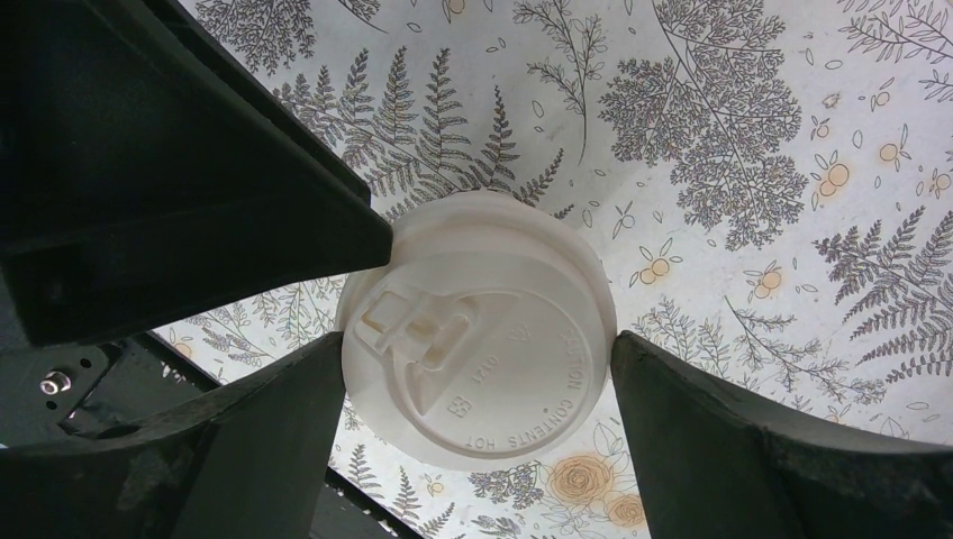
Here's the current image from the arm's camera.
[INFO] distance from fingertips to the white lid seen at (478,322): 1.3 centimeters
